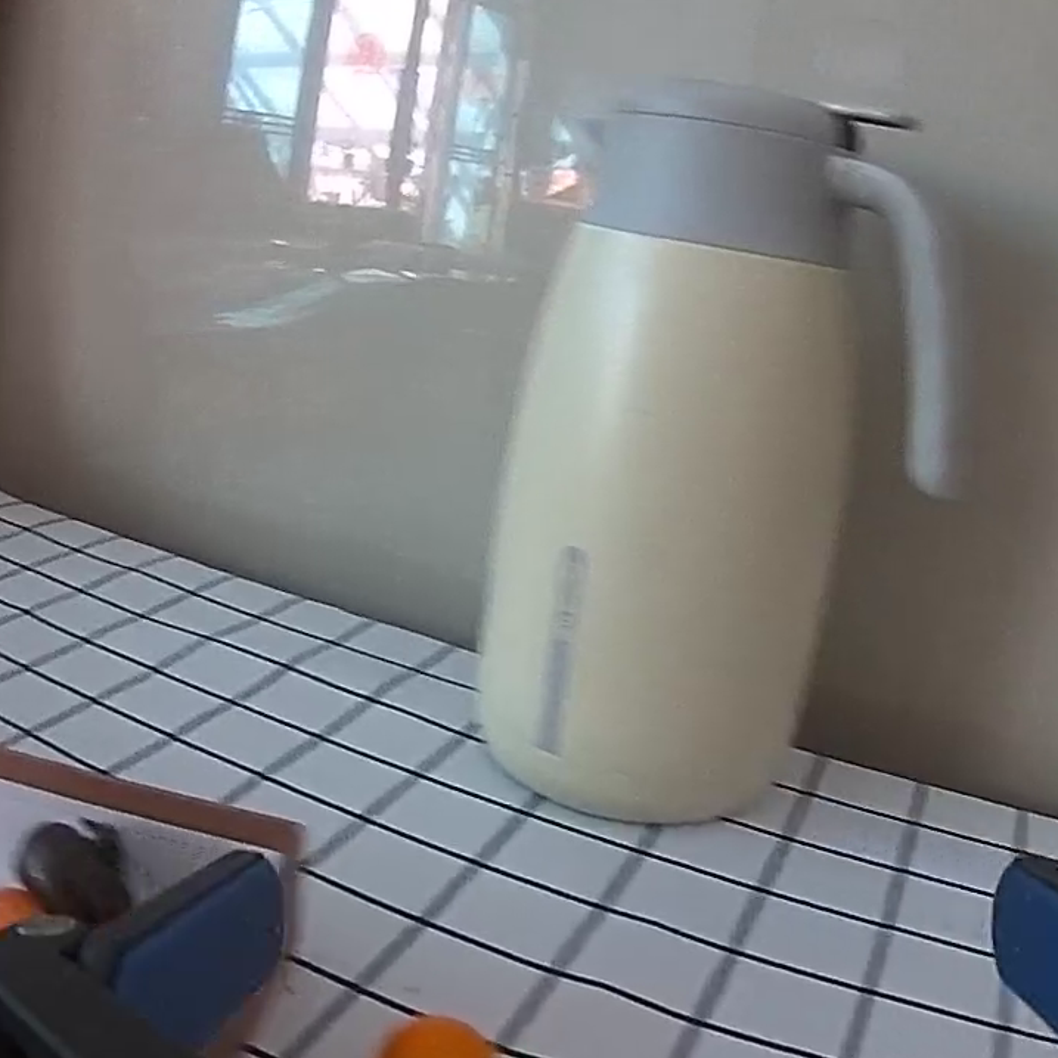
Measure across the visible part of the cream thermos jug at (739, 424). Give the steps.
Actual size ≈ 27.0 cm
Endpoints: (657, 821), (807, 101)
Apparent size = √((807 - 657)² + (821 - 101)²) = 735 px
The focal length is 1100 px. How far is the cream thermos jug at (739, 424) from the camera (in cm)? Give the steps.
Distance = focal length × actual size / apparent size = 1100 × 27.0 / 735 = 40.4 cm
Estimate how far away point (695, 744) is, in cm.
41.0
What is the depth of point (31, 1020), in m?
0.068
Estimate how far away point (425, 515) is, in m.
0.584
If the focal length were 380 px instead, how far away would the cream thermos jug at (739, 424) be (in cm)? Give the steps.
Distance = focal length × actual size / apparent size = 380 × 27.0 / 735 = 14.0 cm
